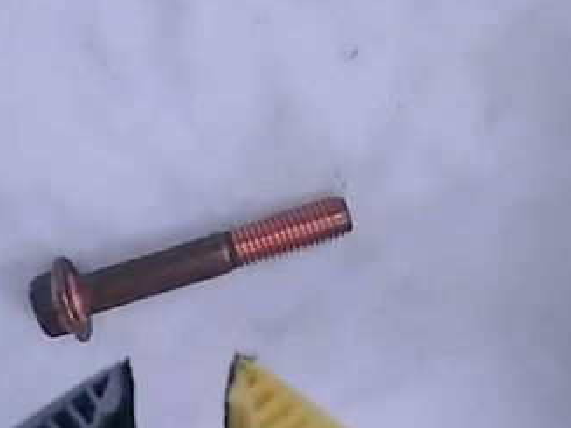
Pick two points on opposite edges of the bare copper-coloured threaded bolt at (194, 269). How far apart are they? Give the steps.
Physical span ≈ 7.4 cm
Edges: (33, 307), (335, 238)
Apparent span = √((335 - 33)² + (307 - 238)²) = 310 px
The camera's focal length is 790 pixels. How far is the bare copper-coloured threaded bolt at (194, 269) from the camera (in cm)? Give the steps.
Distance = focal length · physical span / apparent span = 790 · 7.4 / 310 = 18.9 cm
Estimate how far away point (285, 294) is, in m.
0.199
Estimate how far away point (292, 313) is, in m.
0.202
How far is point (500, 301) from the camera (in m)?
0.202
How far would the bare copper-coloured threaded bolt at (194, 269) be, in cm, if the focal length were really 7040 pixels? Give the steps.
Distance = focal length · physical span / apparent span = 7040 · 7.4 / 310 = 168.1 cm
